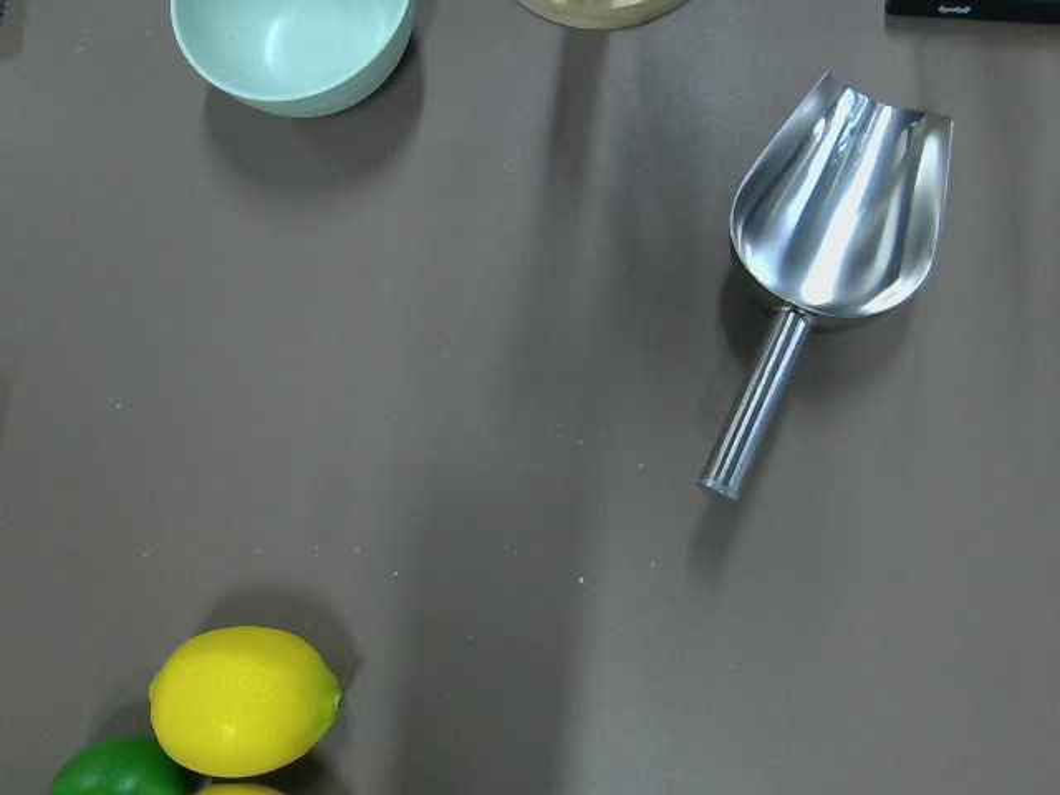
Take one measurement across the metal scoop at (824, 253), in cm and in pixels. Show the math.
Physical size: about 22.1 cm
Endpoints: (737, 496), (879, 104)
Apparent size = sqrt((879 - 737)^2 + (496 - 104)^2) = 417 px
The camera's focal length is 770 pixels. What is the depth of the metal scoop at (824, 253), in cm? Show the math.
Depth = focal length * physical size / apparent size = 770 * 22.1 / 417 = 40.8 cm
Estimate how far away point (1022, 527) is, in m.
0.375
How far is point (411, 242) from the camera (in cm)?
43.6
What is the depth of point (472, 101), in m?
0.447
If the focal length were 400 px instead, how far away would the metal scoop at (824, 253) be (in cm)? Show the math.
Depth = focal length * physical size / apparent size = 400 * 22.1 / 417 = 21.2 cm
